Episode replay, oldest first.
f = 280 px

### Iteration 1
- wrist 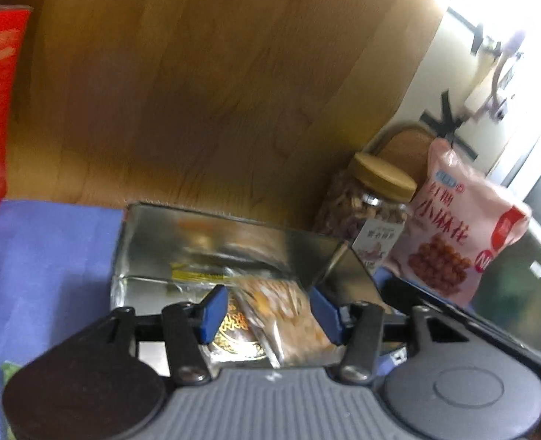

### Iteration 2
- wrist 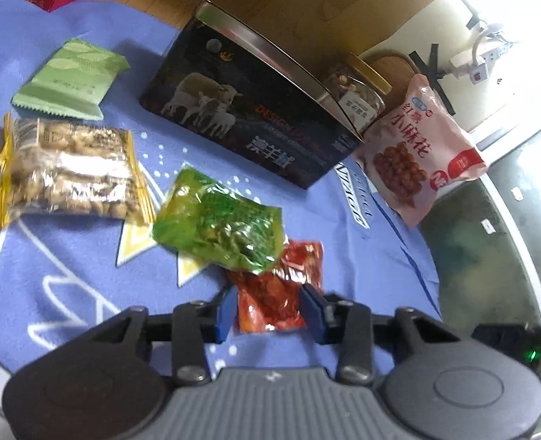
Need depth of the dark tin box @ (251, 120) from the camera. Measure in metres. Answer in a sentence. The z-distance from the camera to the dark tin box @ (251, 120) is 0.214 m.
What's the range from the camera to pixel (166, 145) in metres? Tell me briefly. Looking through the camera, pixel (166, 145) is about 0.181 m away.
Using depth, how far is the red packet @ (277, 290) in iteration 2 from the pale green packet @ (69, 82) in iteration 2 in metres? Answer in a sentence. From the red packet @ (277, 290) in iteration 2 to the pale green packet @ (69, 82) in iteration 2 it is 0.180 m.
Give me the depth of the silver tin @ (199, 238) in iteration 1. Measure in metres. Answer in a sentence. The estimated depth of the silver tin @ (199, 238) in iteration 1 from the camera is 0.212 m.
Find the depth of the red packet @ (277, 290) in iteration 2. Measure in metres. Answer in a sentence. The red packet @ (277, 290) in iteration 2 sits 0.156 m from the camera.
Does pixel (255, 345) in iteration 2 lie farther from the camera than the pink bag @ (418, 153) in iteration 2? no
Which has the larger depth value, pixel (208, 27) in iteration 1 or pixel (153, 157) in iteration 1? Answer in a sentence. Of the two, pixel (208, 27) in iteration 1 and pixel (153, 157) in iteration 1, the farther is pixel (153, 157) in iteration 1.
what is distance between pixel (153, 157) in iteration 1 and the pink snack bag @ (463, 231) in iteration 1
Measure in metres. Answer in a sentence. Pixel (153, 157) in iteration 1 and the pink snack bag @ (463, 231) in iteration 1 are 0.427 m apart.
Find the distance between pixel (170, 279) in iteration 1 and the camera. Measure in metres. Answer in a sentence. The z-distance from the camera to pixel (170, 279) in iteration 1 is 0.222 m.
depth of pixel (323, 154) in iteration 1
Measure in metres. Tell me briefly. The depth of pixel (323, 154) in iteration 1 is 0.326 m.
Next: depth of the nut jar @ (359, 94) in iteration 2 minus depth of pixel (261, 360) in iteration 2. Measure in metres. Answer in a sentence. Subtracting the depth of pixel (261, 360) in iteration 2 from that of the nut jar @ (359, 94) in iteration 2 gives 0.211 m.
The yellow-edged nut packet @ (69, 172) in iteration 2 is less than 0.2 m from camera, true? yes
